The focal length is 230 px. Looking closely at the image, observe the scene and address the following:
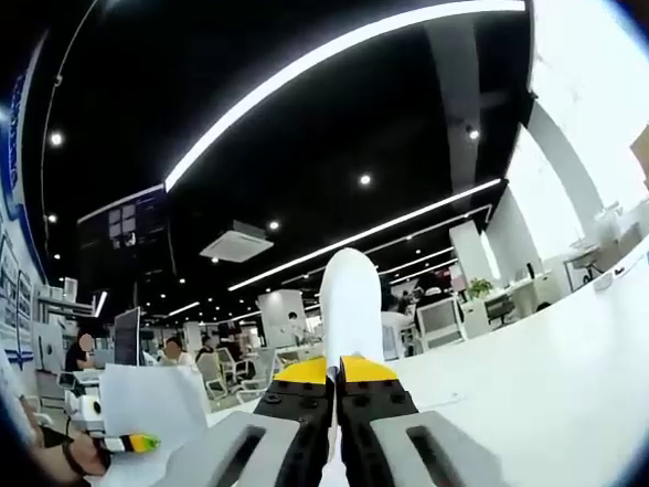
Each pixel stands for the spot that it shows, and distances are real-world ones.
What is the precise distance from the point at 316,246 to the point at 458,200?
330.6 centimetres

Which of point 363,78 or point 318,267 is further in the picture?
point 318,267

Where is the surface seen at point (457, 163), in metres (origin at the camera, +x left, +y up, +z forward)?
(-2.112, 1.304, 3.145)

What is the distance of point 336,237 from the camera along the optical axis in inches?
188.47

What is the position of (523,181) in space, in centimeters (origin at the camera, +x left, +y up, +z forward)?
(-340.6, 112.5, 281.3)

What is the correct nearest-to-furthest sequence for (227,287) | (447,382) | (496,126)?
(447,382)
(496,126)
(227,287)

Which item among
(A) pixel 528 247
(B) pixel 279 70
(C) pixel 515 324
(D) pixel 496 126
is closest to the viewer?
(C) pixel 515 324

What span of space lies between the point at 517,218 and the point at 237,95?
5104 mm

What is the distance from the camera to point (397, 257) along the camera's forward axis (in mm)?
5787

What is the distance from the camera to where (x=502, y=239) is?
4.661 m

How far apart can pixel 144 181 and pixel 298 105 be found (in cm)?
208.1

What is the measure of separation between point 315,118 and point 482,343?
96.93 inches

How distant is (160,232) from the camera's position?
0.720 metres

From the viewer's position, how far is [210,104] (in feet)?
5.712

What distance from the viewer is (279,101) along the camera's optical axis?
1976mm

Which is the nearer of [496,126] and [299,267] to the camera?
[496,126]

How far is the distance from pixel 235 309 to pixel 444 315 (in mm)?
4608

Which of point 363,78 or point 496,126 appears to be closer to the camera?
point 363,78

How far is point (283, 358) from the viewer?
3697 mm

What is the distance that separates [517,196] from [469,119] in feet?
7.088

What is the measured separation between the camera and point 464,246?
5104 millimetres

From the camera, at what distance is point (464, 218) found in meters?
5.151

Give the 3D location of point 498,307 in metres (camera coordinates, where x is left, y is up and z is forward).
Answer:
(-2.693, -0.972, 2.778)
